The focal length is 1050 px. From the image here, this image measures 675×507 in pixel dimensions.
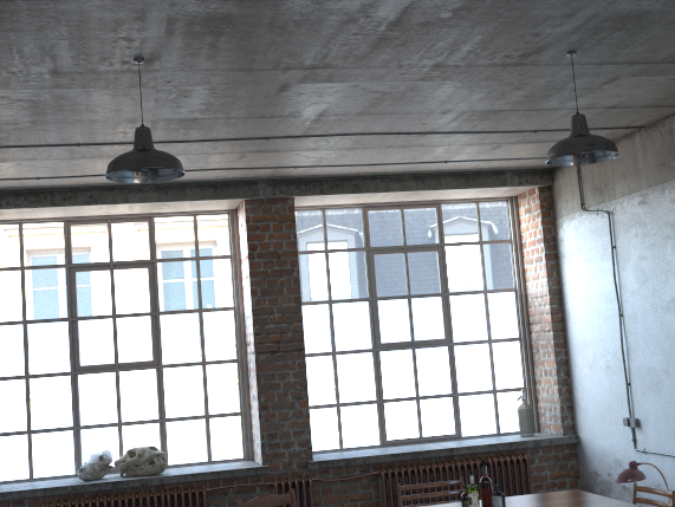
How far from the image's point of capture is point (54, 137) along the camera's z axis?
862 cm

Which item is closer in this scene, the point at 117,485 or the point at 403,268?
the point at 117,485

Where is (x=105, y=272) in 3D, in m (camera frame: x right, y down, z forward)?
(-2.62, 0.21, 11.85)

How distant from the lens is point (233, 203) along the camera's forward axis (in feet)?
38.4

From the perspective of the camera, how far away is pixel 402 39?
261 inches

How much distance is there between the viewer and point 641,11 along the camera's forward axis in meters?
6.42

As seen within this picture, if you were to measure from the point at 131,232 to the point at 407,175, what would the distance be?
3204 mm

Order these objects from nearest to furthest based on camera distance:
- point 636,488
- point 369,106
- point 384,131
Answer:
point 636,488 → point 369,106 → point 384,131

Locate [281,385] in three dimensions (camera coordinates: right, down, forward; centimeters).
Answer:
(-60, 143, 1135)

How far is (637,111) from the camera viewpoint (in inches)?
369

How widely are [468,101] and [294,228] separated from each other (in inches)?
142

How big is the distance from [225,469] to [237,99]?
15.5 ft

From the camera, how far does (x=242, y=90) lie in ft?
24.8

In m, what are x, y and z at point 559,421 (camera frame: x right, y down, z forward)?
(2.54, 1.91, 12.03)

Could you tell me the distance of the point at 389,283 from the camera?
41.1ft

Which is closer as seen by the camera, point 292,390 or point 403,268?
point 292,390

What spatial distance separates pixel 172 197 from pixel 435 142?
2991mm

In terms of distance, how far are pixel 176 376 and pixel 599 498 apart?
6.16 meters

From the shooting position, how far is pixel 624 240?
34.7 ft

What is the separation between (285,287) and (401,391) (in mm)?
2055

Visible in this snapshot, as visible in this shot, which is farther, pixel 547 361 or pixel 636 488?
pixel 547 361

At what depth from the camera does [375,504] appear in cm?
1142

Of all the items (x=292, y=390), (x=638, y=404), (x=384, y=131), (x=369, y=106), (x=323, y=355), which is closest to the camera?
(x=369, y=106)
